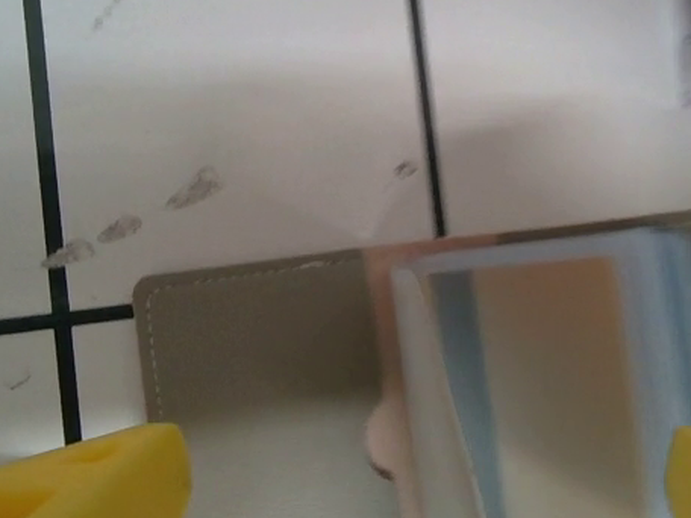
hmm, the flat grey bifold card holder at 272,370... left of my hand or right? Looks like left.
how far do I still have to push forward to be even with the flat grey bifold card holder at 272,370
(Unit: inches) About 2.2 in, forward only.
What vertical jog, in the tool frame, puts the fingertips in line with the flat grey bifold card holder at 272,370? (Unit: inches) You'd move 1.2 in down.
